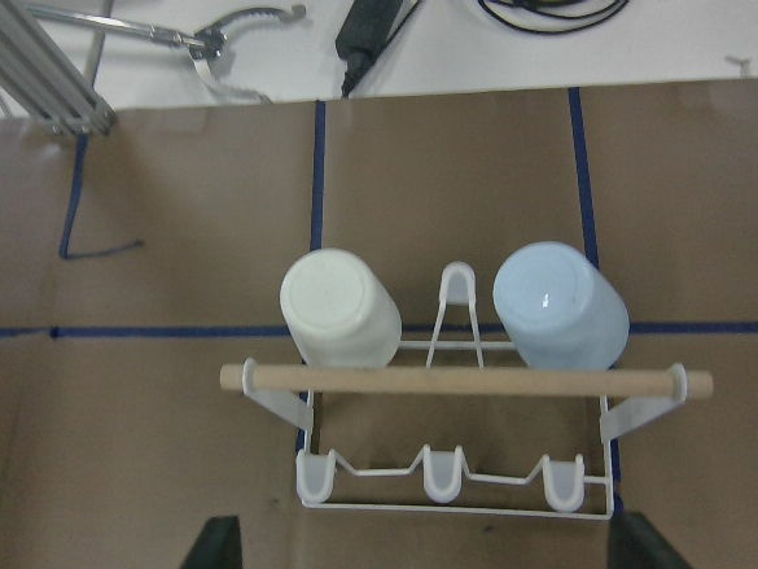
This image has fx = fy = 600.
The gap from the gripper tips to the cup at column 562, row 314 is around 20 centimetres.
